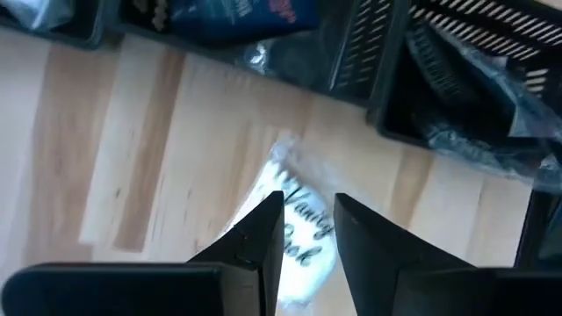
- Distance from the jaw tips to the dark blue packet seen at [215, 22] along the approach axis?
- About 11 cm, forward only.
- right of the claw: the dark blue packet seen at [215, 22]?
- Nope
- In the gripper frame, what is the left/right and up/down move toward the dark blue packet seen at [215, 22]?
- You'd move 5 cm to the left and 8 cm up.
